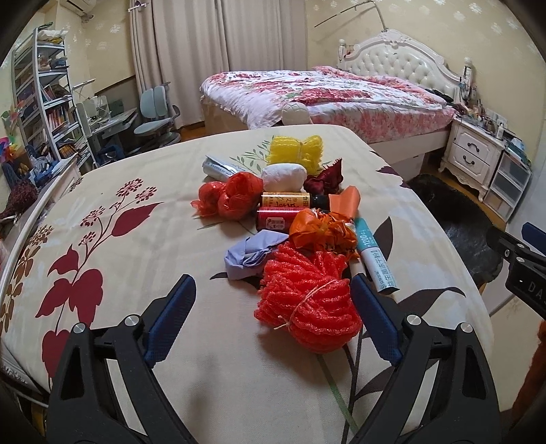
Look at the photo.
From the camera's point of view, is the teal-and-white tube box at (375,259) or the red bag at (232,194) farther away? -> The red bag
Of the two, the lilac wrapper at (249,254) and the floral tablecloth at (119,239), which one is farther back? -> The floral tablecloth
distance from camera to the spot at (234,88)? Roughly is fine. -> 1076 millimeters
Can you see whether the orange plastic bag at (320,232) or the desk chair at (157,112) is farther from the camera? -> The desk chair
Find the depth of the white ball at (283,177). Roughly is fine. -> 218 millimeters
